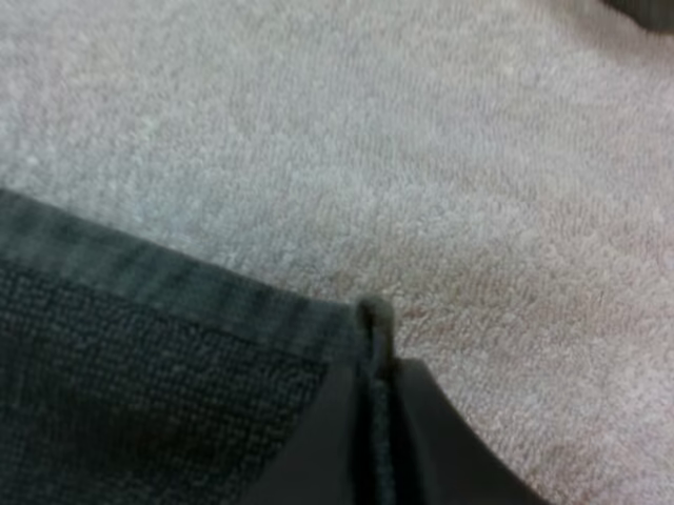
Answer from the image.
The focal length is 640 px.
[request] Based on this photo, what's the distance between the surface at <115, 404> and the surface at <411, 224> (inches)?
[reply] 3.8 in
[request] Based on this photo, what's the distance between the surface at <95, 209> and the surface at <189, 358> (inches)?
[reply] 2.0 in
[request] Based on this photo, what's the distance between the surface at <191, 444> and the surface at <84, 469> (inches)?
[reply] 1.1 in
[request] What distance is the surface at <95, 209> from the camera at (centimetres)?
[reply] 17.8 cm
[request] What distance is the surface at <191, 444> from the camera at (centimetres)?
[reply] 16.1 cm
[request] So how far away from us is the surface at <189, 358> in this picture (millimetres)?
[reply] 165 mm
